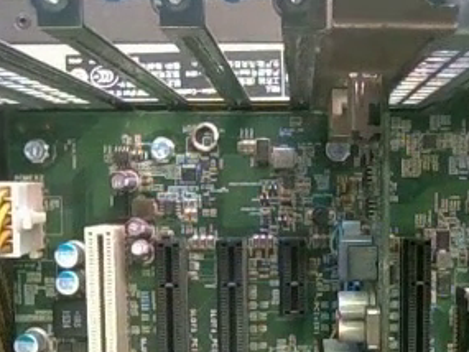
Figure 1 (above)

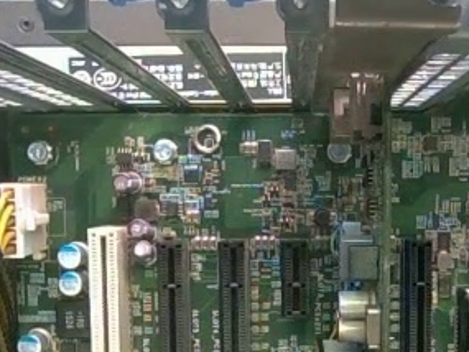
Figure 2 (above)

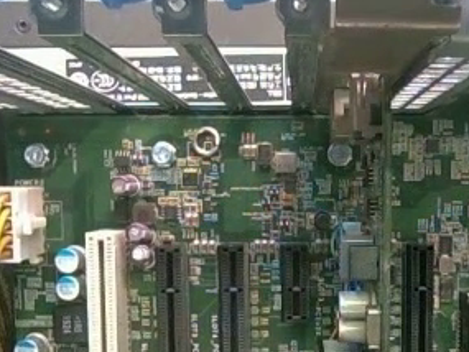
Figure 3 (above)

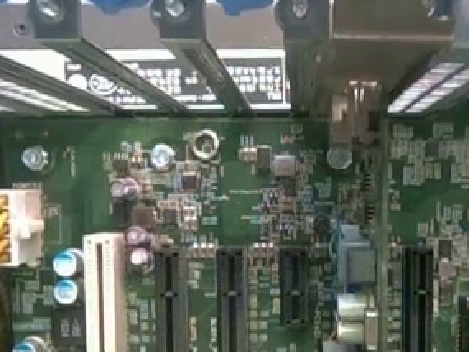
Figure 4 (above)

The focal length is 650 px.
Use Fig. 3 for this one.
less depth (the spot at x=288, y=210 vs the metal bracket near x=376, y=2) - the metal bracket near x=376, y=2
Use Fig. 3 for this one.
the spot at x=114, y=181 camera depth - 22.2cm
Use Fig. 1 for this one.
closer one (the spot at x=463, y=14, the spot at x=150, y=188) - the spot at x=463, y=14
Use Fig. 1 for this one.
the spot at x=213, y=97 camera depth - 20.8cm
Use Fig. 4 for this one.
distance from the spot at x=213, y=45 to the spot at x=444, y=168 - 11.9cm
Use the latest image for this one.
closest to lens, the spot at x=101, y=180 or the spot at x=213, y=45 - the spot at x=213, y=45
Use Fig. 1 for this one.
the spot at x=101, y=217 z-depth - 22.4cm
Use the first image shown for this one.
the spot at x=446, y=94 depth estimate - 18.3cm
